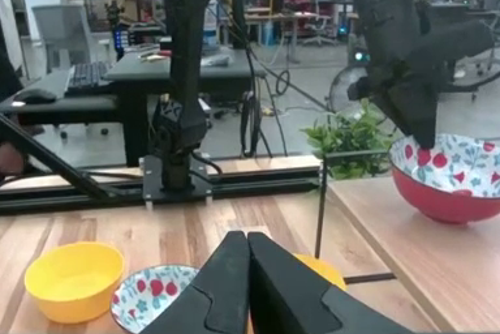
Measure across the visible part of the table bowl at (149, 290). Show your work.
Real span ≈ 9.4 cm
Edge pixels: (117, 322), (174, 265)
Apparent span = √((174 − 117)² + (322 − 265)²) = 81 px
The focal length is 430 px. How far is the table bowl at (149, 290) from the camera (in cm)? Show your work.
Distance = focal length × real span / apparent span = 430 × 9.4 / 81 = 49.9 cm
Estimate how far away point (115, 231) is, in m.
0.683
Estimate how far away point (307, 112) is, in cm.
363.5
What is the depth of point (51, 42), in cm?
431.9
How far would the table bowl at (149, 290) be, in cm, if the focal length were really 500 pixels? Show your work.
Distance = focal length × real span / apparent span = 500 × 9.4 / 81 = 58.0 cm
